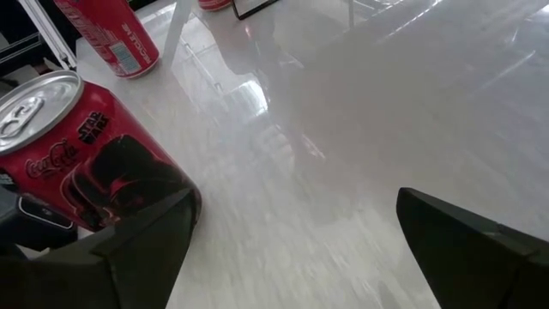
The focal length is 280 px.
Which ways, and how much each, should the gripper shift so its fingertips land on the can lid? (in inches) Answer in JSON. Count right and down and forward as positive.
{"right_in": -4.6, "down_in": -1.3, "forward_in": 1.2}
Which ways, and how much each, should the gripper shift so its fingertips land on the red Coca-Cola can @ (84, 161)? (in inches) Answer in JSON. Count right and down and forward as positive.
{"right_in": -3.8, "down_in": -0.4, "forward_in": 0.7}
